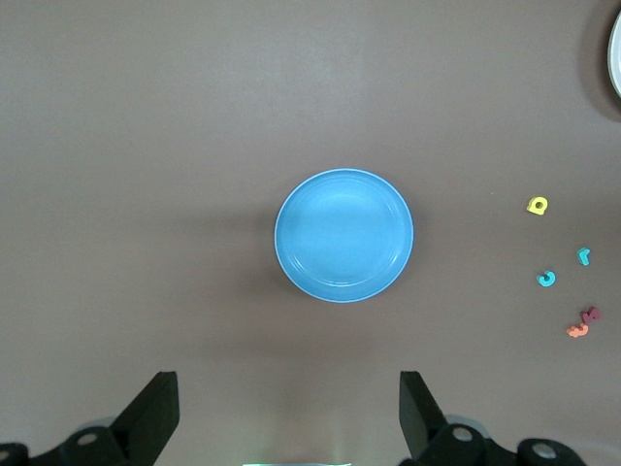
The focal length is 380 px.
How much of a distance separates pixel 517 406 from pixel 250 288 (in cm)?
50.4

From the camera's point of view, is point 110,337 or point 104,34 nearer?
point 104,34

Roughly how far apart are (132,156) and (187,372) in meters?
0.348

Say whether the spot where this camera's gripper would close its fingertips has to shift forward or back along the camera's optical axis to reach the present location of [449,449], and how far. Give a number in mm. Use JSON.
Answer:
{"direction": "back", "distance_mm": 67}

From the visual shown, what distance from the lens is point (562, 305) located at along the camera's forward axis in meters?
0.600

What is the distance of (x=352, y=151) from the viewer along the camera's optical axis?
1.734 ft

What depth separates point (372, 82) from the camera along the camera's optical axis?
505 millimetres

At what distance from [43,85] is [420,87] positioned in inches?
19.85

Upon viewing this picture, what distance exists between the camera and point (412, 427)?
0.131 meters

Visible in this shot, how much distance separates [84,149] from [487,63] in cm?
56.3

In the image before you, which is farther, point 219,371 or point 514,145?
point 219,371

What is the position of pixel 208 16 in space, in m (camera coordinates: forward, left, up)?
(0.480, 0.136, 0.283)

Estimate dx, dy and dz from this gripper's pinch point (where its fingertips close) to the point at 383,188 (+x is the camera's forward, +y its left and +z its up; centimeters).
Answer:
(36.5, -10.9, 13.0)

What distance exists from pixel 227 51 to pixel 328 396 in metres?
0.548

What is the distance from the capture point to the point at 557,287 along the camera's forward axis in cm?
59.2

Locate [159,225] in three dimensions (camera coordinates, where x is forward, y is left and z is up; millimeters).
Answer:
(547, 225, 17)

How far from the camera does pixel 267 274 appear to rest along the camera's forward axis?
0.572 metres

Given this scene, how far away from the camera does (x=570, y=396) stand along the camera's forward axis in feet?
2.119

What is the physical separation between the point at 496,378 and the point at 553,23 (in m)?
0.538

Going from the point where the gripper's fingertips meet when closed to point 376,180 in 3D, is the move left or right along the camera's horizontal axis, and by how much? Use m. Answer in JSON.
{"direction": "right", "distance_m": 0.098}

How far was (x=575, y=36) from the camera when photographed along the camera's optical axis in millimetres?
497

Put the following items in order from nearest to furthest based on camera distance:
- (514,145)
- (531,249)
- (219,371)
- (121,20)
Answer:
(121,20) → (514,145) → (531,249) → (219,371)

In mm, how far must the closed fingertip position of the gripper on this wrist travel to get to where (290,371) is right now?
479

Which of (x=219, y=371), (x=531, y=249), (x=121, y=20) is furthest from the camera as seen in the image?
(x=219, y=371)

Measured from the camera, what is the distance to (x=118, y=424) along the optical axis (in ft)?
0.377

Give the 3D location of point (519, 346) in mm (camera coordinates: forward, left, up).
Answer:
(617, -341, -180)
